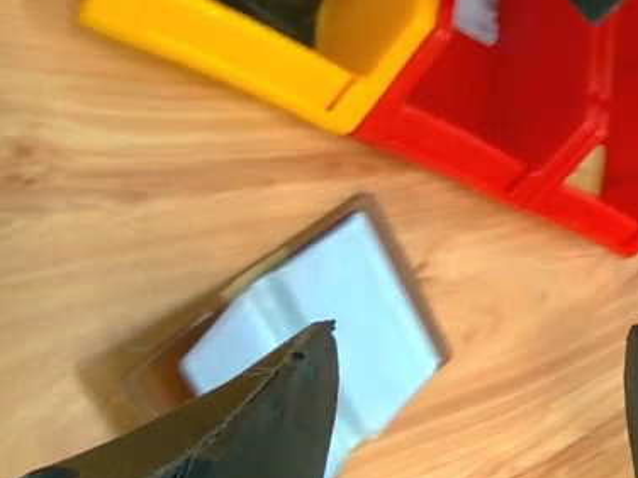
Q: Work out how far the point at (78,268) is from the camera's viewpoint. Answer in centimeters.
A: Approximately 30.6 centimeters.
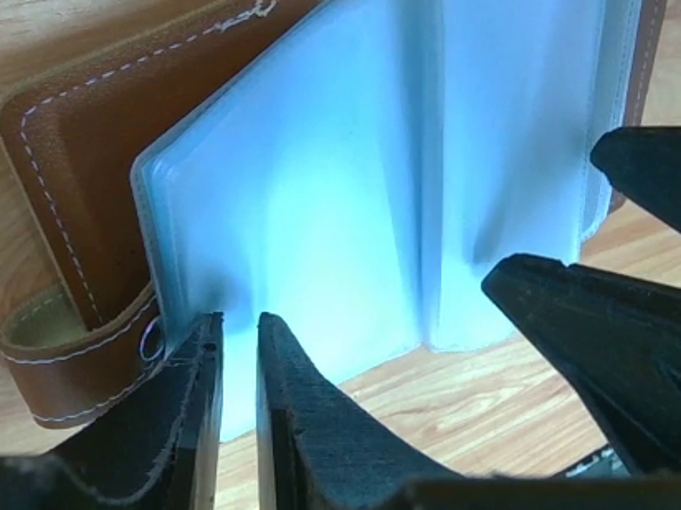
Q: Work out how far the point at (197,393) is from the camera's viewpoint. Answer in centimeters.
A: Approximately 9.8 centimeters.
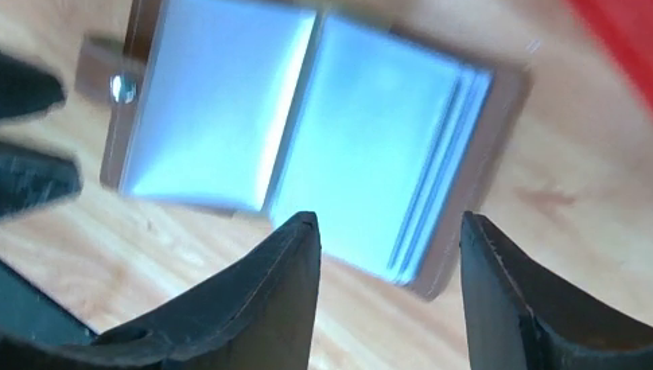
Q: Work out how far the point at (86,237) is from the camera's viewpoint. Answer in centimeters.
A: Approximately 32.5 centimeters.
